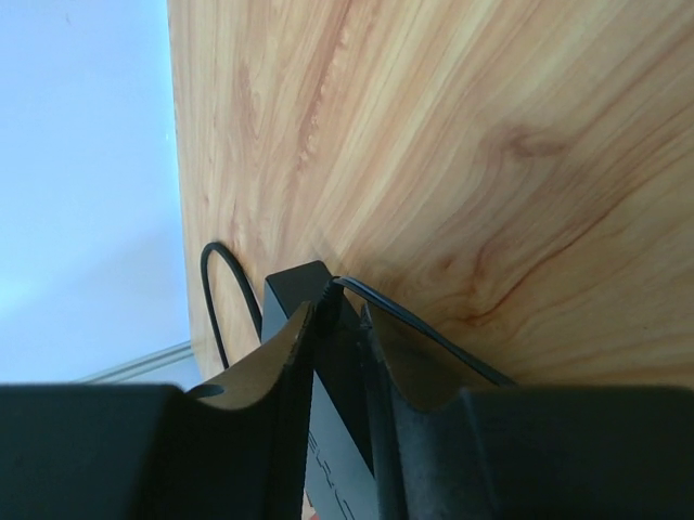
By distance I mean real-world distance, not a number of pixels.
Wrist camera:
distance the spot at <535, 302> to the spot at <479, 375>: 2.9 cm
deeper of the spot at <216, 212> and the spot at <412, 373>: the spot at <216, 212>
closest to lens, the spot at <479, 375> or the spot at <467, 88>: the spot at <467, 88>
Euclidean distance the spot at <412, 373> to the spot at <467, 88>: 6.0 cm
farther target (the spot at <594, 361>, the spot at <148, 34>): the spot at <148, 34>
